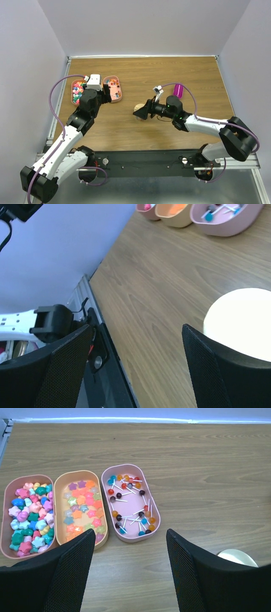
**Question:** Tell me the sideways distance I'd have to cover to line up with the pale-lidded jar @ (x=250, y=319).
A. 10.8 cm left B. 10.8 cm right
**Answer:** B

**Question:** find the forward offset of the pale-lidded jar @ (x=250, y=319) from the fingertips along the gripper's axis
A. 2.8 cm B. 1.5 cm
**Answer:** B

